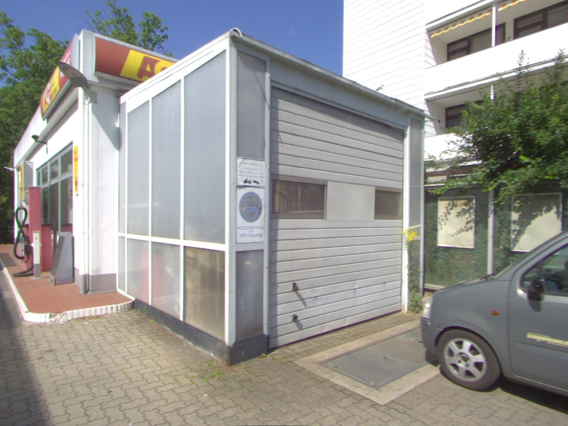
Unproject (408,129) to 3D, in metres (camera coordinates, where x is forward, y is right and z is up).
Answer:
(6.08, 2.12, 1.37)

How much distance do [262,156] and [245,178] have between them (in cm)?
36

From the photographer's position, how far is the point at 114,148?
6258 mm

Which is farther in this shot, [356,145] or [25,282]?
[25,282]

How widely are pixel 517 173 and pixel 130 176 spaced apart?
20.4ft

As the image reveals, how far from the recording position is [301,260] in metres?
4.40

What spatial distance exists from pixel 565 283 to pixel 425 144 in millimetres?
3679

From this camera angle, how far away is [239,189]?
3717 mm

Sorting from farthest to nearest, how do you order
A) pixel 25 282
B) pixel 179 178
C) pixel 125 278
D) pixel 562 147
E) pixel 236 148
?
pixel 25 282 → pixel 125 278 → pixel 562 147 → pixel 179 178 → pixel 236 148

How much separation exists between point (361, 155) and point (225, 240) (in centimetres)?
266

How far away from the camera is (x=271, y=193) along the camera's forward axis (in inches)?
158

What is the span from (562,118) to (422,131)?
6.30 ft

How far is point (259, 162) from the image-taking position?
389 centimetres

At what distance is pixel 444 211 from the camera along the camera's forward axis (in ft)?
21.2

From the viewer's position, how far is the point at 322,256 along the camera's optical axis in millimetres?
4671

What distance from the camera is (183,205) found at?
4.34m

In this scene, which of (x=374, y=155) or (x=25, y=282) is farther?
(x=25, y=282)

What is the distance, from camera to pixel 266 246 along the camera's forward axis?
394 cm

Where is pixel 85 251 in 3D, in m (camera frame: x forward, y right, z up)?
(6.05, -3.53, -0.66)

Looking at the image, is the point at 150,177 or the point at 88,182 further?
the point at 88,182

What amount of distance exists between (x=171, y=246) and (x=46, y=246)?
585 centimetres

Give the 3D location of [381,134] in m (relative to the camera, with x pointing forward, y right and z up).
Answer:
(5.61, 1.55, 1.20)

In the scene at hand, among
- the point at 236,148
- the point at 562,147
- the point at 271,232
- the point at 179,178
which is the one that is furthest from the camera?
the point at 562,147
